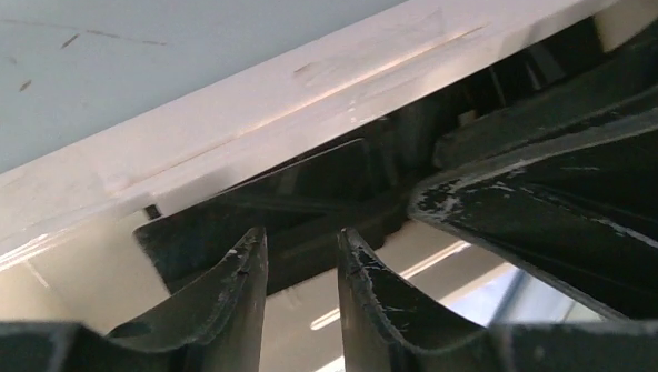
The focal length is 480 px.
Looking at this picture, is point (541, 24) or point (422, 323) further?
point (541, 24)

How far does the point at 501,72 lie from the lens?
18.9 cm

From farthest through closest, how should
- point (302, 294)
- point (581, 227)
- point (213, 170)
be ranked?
point (302, 294), point (581, 227), point (213, 170)

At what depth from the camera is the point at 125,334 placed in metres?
0.068

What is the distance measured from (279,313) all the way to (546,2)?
0.457 feet

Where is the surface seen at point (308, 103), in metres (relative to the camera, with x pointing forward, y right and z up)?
(0.132, -0.006, 0.023)

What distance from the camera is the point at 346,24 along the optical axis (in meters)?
0.178

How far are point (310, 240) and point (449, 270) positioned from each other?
0.053 m

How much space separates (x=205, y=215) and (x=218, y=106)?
41 millimetres

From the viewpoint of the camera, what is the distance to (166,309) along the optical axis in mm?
84

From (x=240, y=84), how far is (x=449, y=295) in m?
0.105

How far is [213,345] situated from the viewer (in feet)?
0.214

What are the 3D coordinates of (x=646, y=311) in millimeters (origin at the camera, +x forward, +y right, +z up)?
(128, 82, -33)

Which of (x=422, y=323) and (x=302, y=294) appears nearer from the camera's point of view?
(x=422, y=323)

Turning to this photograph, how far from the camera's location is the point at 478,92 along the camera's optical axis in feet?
0.629

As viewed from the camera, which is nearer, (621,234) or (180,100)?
(621,234)

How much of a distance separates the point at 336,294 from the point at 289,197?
0.043 metres

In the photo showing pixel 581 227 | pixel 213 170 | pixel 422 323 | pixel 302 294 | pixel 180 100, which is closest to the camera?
pixel 422 323

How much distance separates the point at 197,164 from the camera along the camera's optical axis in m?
0.118

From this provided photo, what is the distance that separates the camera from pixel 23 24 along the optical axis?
0.438 feet

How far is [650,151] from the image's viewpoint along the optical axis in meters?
0.119

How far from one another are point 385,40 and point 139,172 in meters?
0.086

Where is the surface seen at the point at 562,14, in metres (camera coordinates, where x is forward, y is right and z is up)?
(0.140, 0.067, 0.049)
